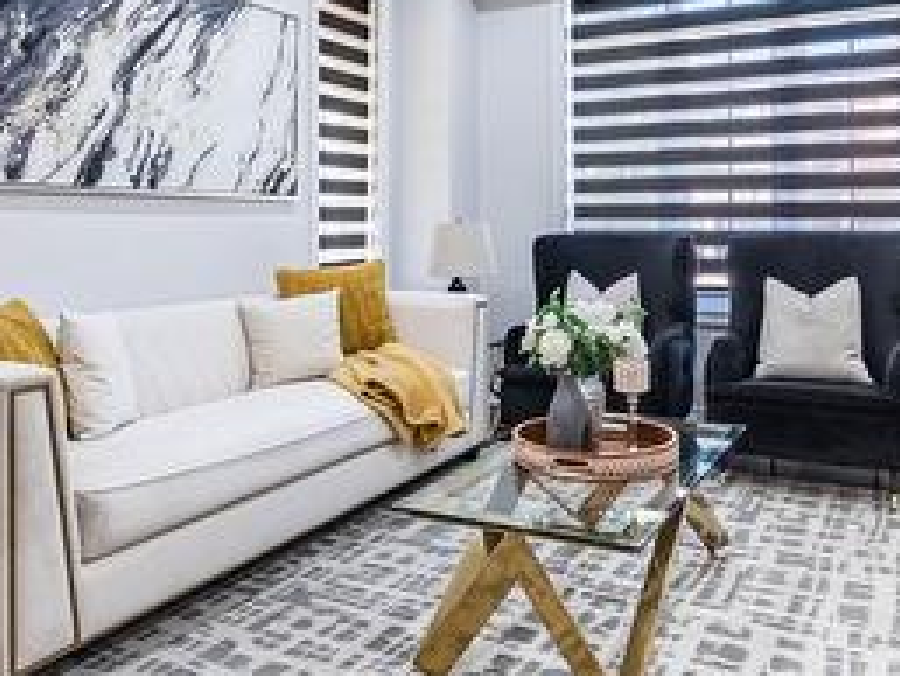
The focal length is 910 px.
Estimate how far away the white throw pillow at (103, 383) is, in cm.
280.3
